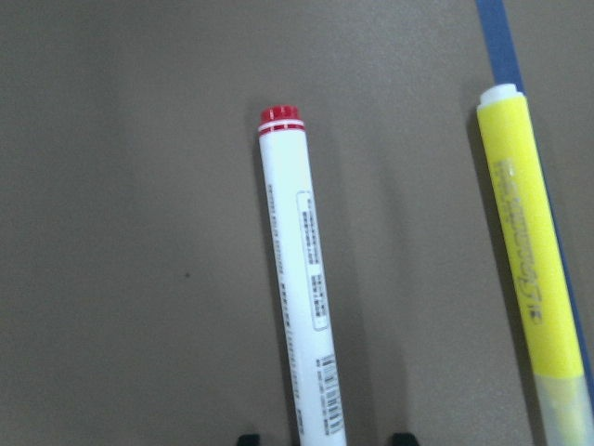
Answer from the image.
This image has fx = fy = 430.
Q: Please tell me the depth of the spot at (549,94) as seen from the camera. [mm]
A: 155 mm.
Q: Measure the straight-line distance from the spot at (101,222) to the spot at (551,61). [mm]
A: 170 mm.
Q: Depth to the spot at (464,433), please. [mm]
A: 150 mm.
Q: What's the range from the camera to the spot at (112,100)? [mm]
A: 151 mm.
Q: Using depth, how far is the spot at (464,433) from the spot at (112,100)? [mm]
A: 170 mm.
